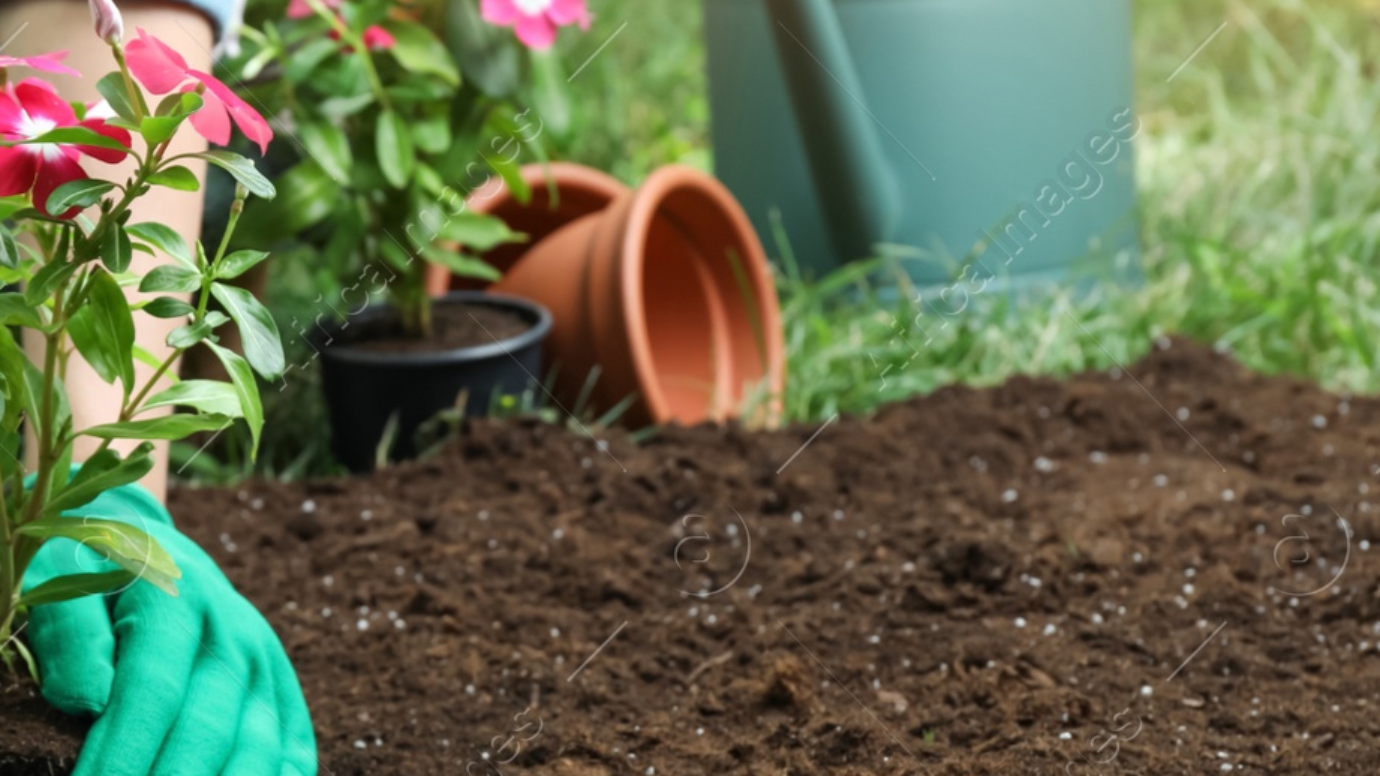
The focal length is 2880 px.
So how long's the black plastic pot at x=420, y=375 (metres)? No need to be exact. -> About 0.1 metres.
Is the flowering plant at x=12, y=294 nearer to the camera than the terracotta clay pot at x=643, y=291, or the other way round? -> The flowering plant.
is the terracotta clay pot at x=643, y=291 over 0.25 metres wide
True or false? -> False.
